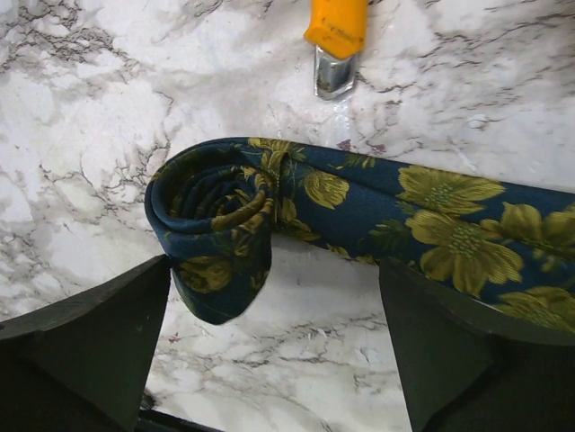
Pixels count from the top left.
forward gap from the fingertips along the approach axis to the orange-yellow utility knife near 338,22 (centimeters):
8
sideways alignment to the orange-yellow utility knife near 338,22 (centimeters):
3 to the right
